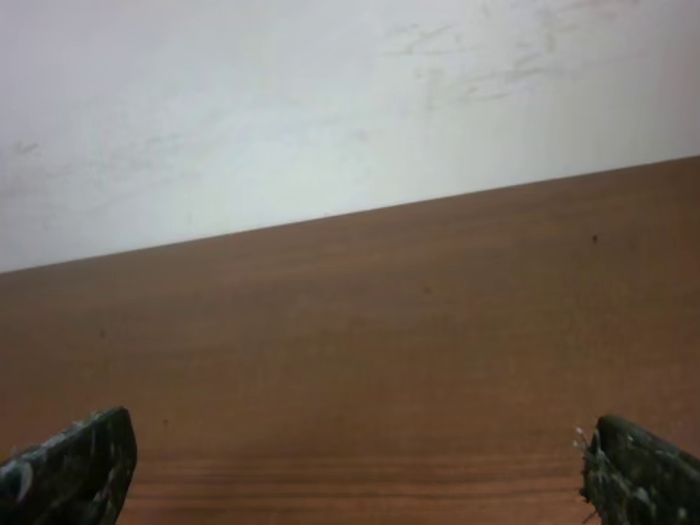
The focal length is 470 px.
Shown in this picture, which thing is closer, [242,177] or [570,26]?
[570,26]

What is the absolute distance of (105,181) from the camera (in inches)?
26.05

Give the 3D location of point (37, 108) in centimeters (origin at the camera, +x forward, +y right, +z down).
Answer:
(61.8, -40.3, -19.8)

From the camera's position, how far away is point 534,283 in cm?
40.7

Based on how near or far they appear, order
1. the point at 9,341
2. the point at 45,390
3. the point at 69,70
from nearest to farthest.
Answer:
1. the point at 45,390
2. the point at 9,341
3. the point at 69,70

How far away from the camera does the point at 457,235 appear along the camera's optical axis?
0.517 m

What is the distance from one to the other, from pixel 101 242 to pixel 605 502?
0.757 meters

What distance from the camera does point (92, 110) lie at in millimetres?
611

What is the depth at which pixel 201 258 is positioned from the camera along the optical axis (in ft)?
2.046

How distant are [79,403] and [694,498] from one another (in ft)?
1.510

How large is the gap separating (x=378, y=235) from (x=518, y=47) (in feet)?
0.860

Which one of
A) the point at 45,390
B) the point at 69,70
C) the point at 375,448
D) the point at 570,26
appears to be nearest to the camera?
the point at 375,448

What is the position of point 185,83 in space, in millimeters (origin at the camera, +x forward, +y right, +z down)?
(581, -200, -218)

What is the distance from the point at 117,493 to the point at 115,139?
633mm

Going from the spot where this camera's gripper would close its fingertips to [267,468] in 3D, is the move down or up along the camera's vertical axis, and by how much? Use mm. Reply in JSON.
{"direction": "down", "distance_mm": 99}

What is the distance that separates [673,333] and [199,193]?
0.565 m

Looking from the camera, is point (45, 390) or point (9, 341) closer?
point (45, 390)

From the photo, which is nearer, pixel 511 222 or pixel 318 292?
pixel 318 292

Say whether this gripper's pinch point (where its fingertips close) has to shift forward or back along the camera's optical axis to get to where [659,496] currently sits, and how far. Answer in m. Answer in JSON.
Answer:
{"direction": "back", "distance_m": 0.024}

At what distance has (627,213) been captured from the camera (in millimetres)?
470

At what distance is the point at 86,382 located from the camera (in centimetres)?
44.0

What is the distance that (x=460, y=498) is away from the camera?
258mm

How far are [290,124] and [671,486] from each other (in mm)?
577

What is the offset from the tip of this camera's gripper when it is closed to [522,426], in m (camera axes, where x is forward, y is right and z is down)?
(0.193, 0.103, 0.066)

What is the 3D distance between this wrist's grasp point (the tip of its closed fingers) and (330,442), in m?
0.234

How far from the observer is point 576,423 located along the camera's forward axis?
0.279 meters

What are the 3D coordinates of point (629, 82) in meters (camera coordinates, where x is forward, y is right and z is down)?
(0.523, 0.317, -0.205)
